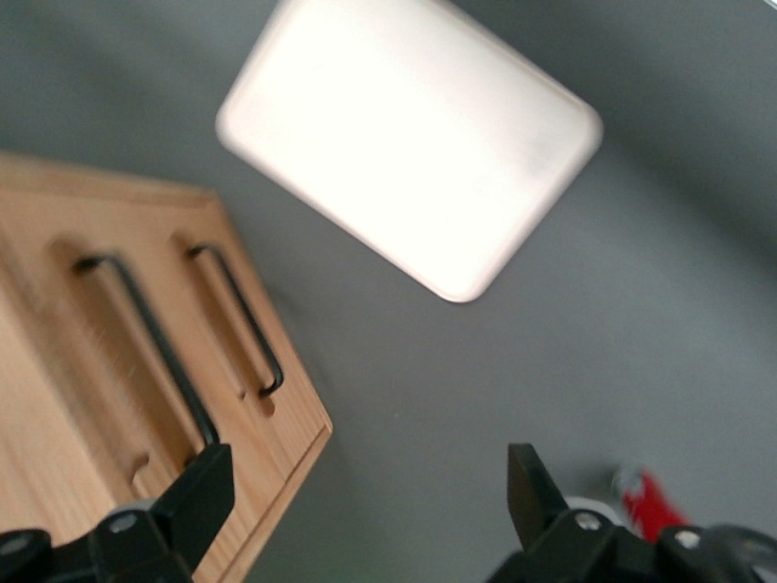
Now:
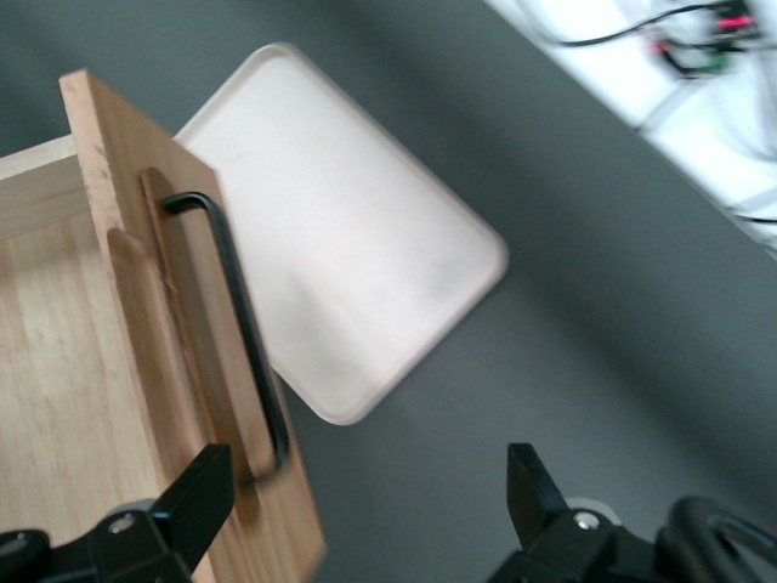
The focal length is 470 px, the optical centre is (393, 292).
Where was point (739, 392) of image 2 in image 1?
out of view
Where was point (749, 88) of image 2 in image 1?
out of view
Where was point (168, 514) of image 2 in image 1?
on the gripper
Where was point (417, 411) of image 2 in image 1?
[524, 282]
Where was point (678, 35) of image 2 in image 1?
out of view
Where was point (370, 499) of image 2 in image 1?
[490, 364]
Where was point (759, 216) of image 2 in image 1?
out of view
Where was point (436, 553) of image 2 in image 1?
[553, 399]
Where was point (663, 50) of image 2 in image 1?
out of view
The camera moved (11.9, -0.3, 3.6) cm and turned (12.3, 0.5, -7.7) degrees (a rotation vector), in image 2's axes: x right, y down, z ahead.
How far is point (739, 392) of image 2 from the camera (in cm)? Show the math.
Same point in image 1: out of view, so can't triangulate
Depth by eye ≈ 48.1 cm
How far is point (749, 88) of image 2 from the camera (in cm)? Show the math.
Same point in image 1: out of view, so can't triangulate
Depth by eye ≈ 50.1 cm
